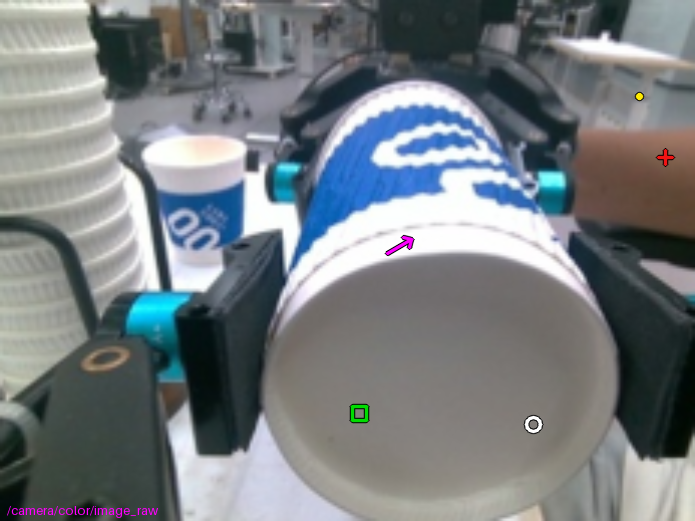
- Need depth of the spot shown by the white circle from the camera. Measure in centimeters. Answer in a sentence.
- The range from the camera to the spot shown by the white circle is 8.0 cm.
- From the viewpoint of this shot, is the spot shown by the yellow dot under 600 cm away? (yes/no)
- Yes
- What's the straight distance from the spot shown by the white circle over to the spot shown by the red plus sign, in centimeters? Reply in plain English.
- Straight-line distance, the spot shown by the white circle to the spot shown by the red plus sign: 31.6 cm.
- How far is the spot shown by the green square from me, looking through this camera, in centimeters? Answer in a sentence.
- The range from the camera to the spot shown by the green square is 8.1 cm.
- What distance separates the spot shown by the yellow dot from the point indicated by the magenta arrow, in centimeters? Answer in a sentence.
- A straight line from the spot shown by the yellow dot to the point indicated by the magenta arrow would be 343.0 cm long.
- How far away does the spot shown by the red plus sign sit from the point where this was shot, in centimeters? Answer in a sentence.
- From the lens, the spot shown by the red plus sign is about 31.1 cm away.
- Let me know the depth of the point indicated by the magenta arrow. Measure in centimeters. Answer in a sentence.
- The depth of the point indicated by the magenta arrow is 6.9 cm.
